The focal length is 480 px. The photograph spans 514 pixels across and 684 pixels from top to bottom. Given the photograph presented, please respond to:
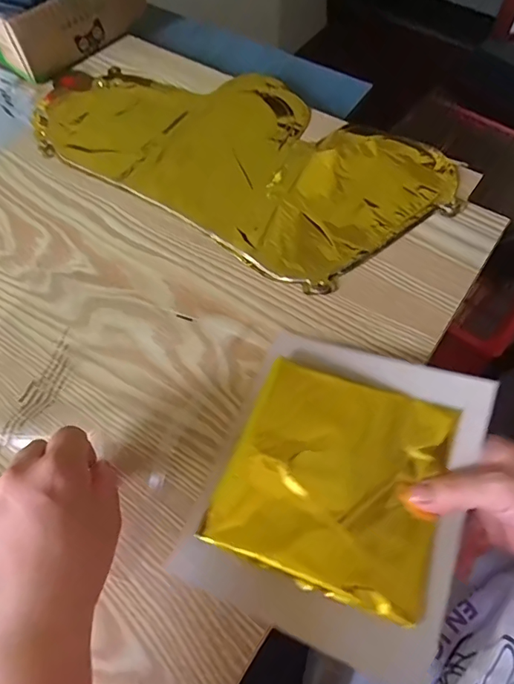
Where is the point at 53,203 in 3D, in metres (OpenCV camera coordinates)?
(-0.201, -0.137, 0.472)

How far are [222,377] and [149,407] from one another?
2.34 inches

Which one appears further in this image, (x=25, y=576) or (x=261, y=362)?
(x=261, y=362)

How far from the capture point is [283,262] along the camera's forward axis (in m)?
0.42

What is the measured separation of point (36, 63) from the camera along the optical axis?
21.37 inches

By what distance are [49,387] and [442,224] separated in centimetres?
36.7

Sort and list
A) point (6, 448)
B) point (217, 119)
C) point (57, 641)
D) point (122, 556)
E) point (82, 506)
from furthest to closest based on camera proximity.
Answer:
1. point (217, 119)
2. point (6, 448)
3. point (122, 556)
4. point (82, 506)
5. point (57, 641)

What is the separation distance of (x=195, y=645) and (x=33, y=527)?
127 millimetres

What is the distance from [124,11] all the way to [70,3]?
2.72 inches

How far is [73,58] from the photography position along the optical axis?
0.57 m

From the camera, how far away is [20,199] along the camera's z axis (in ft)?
1.56

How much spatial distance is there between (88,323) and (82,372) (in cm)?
4.6

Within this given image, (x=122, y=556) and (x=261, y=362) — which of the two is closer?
(x=122, y=556)

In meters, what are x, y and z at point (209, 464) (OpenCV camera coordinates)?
(-0.034, 0.087, 0.339)

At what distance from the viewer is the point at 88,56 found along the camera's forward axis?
0.58m

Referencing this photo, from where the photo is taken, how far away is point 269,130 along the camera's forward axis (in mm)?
504

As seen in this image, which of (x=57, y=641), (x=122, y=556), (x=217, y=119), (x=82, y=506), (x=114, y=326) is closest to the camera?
(x=57, y=641)

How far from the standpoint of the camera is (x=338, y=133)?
499 millimetres

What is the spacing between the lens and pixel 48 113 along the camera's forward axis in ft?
1.73

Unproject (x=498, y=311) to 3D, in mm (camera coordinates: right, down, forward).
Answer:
(446, -56, 883)

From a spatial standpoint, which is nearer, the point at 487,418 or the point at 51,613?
the point at 51,613

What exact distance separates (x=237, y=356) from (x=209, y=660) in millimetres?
202

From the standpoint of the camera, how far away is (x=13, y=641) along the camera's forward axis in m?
0.21
